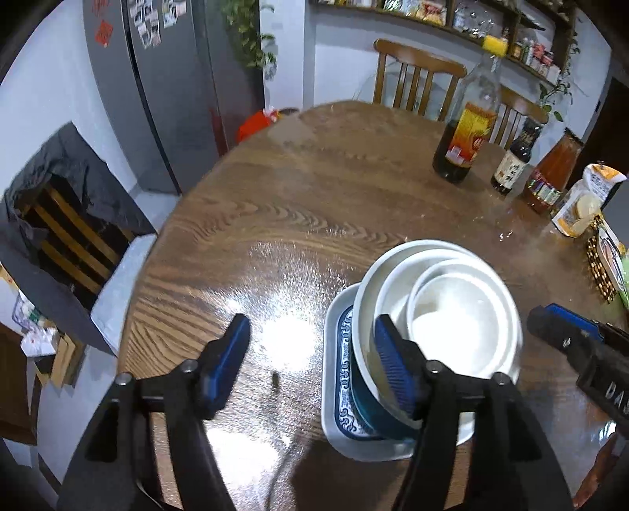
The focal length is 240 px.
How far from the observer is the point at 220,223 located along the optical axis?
0.874ft

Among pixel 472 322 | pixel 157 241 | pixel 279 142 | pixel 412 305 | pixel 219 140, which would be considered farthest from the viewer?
pixel 219 140

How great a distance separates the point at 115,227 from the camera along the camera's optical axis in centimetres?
58.1

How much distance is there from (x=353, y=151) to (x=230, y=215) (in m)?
0.21

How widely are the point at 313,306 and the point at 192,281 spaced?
12.6 cm

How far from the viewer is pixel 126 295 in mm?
542

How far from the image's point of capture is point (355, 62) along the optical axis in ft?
3.16

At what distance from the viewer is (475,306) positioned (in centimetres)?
15.4

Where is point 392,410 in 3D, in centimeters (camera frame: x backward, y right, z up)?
(-10.7, 4.2, -8.3)

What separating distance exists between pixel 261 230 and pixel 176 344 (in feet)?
0.49

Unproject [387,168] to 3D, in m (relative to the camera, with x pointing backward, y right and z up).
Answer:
(-0.334, 0.108, 0.133)

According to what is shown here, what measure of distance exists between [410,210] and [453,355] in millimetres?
194

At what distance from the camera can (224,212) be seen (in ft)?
0.90

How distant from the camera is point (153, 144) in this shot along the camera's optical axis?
1011mm

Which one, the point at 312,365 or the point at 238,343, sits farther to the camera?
the point at 312,365

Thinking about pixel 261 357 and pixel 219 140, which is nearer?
pixel 261 357

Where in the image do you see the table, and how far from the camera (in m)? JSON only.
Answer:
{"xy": [276, 204], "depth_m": 0.284}

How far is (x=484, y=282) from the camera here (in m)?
0.15
